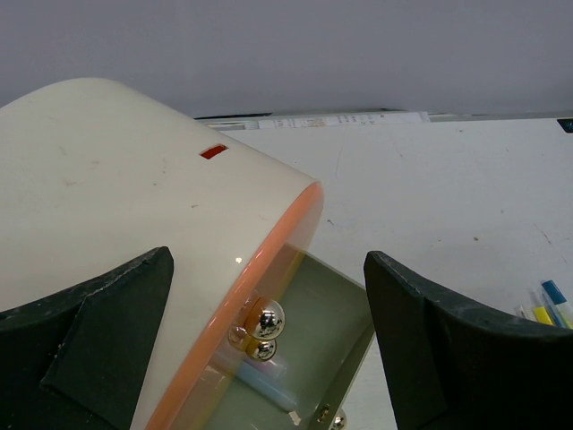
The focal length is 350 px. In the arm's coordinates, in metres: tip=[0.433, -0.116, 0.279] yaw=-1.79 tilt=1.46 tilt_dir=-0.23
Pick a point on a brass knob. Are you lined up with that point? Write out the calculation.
Brass knob: pixel (260, 349)
Where the gripper would land if it went straight down: (264, 266)
Offset right in the image: about 0.008 m
Offset up in the image: about -0.013 m
Image right, in the arm's axes = (cos(yaw), sin(yaw)) = (cos(-1.79), sin(-1.79)) = (-0.217, -0.976)
Image up, in the arm's axes = (-sin(yaw), cos(yaw)) = (0.976, -0.217)
Move = offset right * image right + offset up * image up = 0.008 * (-0.217, -0.976) + (-0.013) * (0.976, -0.217) = (-0.014, -0.005) m
Target = tip + move = (0.433, -0.116) + (-0.014, -0.005) = (0.419, -0.121) m
Length of the move = sqrt((-0.014)^2 + (-0.005)^2) = 0.015 m
Lined up (within 0.02 m)? 0.015 < 0.02, so yes
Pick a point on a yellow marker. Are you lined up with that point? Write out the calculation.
Yellow marker: pixel (540, 313)
Where the gripper would land if it went straight down: (264, 266)
Offset right in the image: about 0.366 m
Offset up in the image: about 0.071 m (measured parallel to the ground, though from here the point appears below the landing spot)
Image right, in the arm's axes = (cos(yaw), sin(yaw)) = (cos(-1.79), sin(-1.79)) = (-0.217, -0.976)
Image up, in the arm's axes = (-sin(yaw), cos(yaw)) = (0.976, -0.217)
Move = offset right * image right + offset up * image up = 0.366 * (-0.217, -0.976) + 0.071 * (0.976, -0.217) = (-0.010, -0.373) m
Target = tip + move = (0.433, -0.116) + (-0.010, -0.373) = (0.423, -0.489) m
Length of the move = sqrt((-0.010)^2 + (-0.373)^2) = 0.373 m
Lined up (within 0.02 m)? 0.373 >= 0.02, so no
